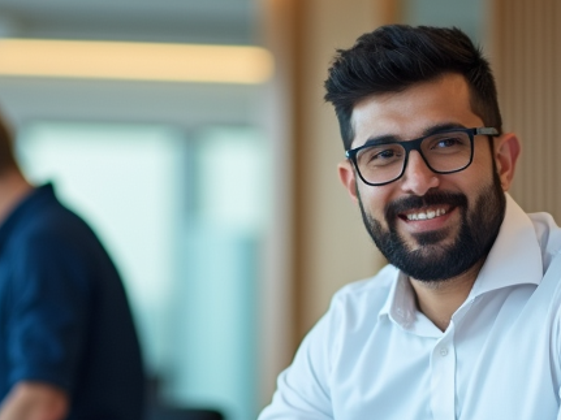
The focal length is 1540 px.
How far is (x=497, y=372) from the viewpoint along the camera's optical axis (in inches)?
88.8

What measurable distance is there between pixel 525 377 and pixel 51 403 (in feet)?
3.82

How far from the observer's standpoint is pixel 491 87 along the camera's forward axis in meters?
2.41

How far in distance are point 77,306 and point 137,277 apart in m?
7.59

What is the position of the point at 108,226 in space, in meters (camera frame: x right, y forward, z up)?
(-1.20, 10.71, -0.12)

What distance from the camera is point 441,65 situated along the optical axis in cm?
231

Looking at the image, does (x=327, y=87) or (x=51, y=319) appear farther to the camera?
(x=51, y=319)

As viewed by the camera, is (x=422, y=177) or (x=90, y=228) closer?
(x=422, y=177)

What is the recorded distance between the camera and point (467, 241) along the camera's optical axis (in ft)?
7.62

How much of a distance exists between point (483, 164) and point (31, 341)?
1167 millimetres

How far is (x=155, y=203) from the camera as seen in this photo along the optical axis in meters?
10.8

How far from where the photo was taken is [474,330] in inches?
91.2

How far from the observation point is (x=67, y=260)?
3.19m

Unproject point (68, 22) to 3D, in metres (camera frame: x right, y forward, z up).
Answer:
(-1.32, 9.65, 1.17)

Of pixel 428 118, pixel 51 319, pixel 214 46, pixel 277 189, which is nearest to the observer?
pixel 428 118

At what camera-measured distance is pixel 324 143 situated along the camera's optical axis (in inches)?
282

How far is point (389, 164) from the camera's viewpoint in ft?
7.69

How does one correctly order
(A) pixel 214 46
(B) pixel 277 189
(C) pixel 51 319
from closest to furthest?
(C) pixel 51 319 → (B) pixel 277 189 → (A) pixel 214 46

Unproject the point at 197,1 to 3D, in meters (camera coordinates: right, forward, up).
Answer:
(-0.49, 9.17, 1.23)

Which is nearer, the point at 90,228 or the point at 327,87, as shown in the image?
the point at 327,87

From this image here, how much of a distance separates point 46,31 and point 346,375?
7.54m

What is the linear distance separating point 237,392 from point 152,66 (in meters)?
2.29

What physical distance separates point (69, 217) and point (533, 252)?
4.26 ft
